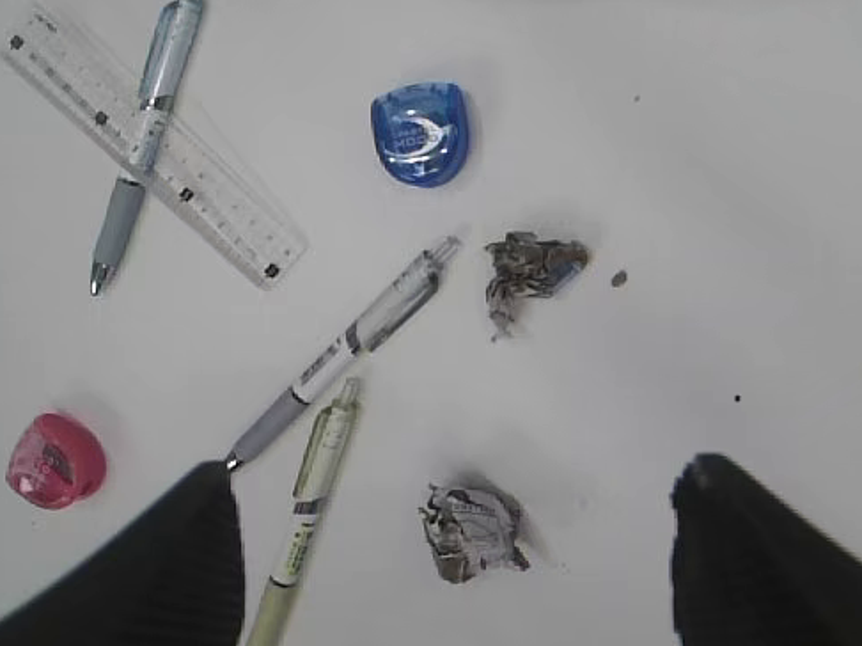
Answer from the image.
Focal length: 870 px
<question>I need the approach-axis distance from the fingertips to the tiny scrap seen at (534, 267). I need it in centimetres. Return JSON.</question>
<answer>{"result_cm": 20.9}</answer>
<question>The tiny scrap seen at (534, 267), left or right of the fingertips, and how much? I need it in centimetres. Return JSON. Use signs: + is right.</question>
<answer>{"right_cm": 3.5}</answer>
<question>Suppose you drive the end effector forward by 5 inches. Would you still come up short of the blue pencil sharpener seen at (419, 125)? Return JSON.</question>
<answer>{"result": true}</answer>
